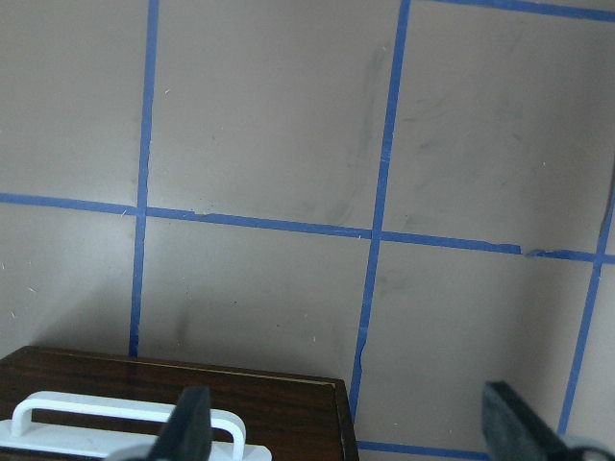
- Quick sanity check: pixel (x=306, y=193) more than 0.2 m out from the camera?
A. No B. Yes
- B
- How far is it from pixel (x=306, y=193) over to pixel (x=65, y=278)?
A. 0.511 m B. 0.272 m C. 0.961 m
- B
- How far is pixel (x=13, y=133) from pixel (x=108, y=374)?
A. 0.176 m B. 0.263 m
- B
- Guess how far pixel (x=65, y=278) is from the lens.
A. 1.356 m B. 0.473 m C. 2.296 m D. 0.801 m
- B
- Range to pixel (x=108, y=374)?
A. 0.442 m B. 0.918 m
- A
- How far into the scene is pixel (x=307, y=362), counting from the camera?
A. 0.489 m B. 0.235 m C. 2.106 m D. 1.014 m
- A
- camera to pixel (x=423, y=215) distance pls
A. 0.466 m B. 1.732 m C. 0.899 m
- A
